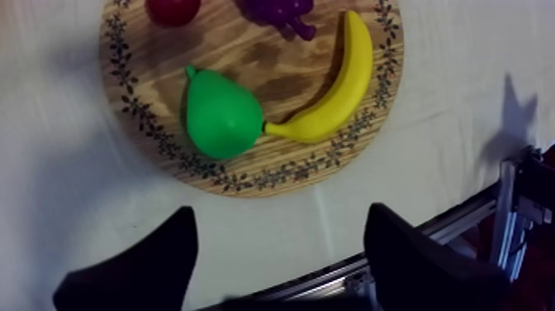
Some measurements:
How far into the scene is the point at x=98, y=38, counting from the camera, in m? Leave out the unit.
0.279
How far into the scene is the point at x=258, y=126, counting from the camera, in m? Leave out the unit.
0.292
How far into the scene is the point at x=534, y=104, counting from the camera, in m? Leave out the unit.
0.439
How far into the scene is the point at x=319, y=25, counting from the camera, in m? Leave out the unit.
0.327
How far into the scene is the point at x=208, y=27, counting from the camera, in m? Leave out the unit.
0.303
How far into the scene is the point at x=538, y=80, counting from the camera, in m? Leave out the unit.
0.429
